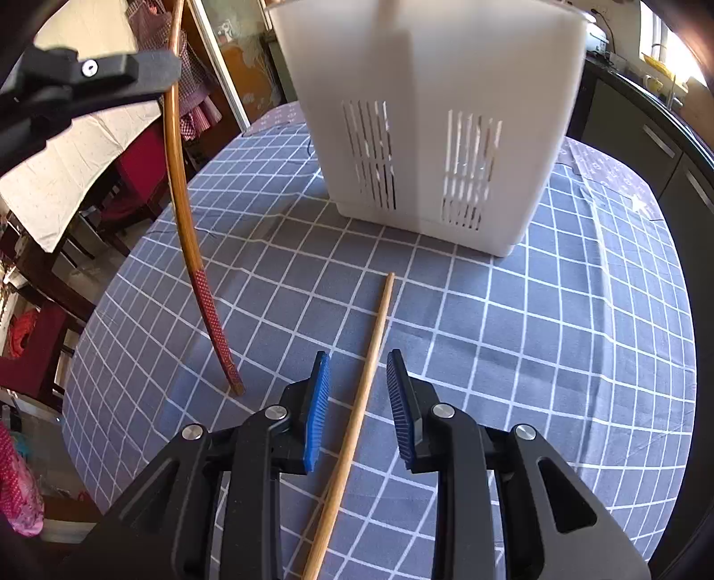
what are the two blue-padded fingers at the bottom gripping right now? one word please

nothing

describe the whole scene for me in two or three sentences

a wide-angle view looks down on a table with a blue-grey cloth with a white grid pattern, where a white plastic container with slots stands at the back. a light wooden stick lies on the cloth, and a darker stick with a red patterned end is at the left, near black gripper parts. there's dark cabinetry and a window on the right, and some red seats on the left.

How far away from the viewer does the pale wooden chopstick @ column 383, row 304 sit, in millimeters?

159 millimetres

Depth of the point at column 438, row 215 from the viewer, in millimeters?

157 millimetres

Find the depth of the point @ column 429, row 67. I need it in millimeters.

79 millimetres

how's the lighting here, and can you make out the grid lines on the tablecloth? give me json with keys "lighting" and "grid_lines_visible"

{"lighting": "daylight, with a bright window at the upper right", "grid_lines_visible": true}

